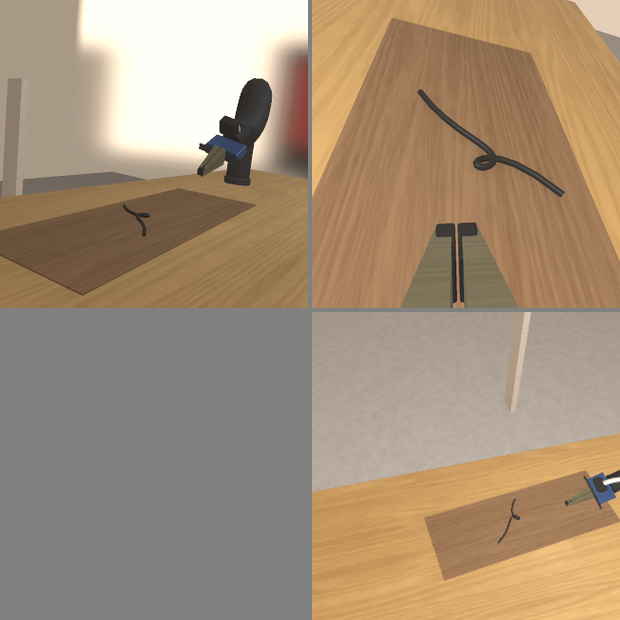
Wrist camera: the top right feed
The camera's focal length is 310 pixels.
Query: How far does the camera sit from the surface at <337, 164>? Roughly is fine. Reply in plain English.
Result: 23 centimetres.
Query: The surface at <423, 140> or the surface at <335, 255>: which one is farther away from the camera? Reply in plain English.
Result: It would be the surface at <423, 140>.
Query: I'd like the distance from the camera to the surface at <544, 215>. Roughly is fine. Reply in plain English.
Result: It's roughly 25 centimetres from the lens.
Query: I'm trying to figure out if the surface at <334, 245> or the surface at <579, 130> is closer to the camera. Which? Reply in plain English.
Result: the surface at <334, 245>
Query: Is the surface at <331, 265> more than 7.8 centimetres from where the picture was taken?
Result: Yes.
Query: From the surface at <335, 255>, how far is the surface at <423, 140>? Roughly is fine. Reply in plain English.
Result: Just about 13 centimetres.
